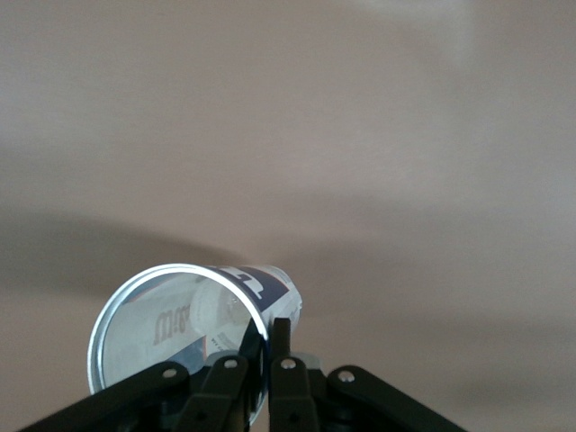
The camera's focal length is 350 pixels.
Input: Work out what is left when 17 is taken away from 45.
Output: Taking 17 away from 45 leaves 28.
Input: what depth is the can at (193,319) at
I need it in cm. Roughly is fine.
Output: 22 cm
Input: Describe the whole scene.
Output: A black two-fingered gripper holds a translucent plastic cup by its rim, with the open end facing the camera. The cup has a printed label with dark blue areas and white lettering. Behind it is a plain beige-grey surface with soft shadows and no other objects.
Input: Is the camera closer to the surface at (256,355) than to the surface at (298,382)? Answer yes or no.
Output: No
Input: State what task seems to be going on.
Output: The gripper seems to be picking up or carrying an empty plastic cup.
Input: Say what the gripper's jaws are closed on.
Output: The rim of a plastic cup
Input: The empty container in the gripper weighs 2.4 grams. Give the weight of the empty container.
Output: The empty container weighs 2.4 grams.
